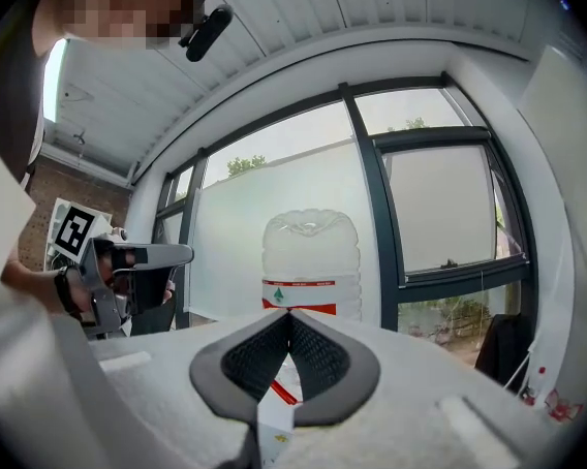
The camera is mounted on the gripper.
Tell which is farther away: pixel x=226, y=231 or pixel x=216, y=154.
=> Pixel x=216, y=154
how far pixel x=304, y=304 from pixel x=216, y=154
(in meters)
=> 1.894 m
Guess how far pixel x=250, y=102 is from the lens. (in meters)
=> 1.115 m
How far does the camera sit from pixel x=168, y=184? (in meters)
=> 1.933 m
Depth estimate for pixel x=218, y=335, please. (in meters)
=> 0.070 m
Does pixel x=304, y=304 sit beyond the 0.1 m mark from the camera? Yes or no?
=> Yes
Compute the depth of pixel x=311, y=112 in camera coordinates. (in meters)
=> 1.138 m
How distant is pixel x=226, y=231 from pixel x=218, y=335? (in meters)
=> 1.248 m
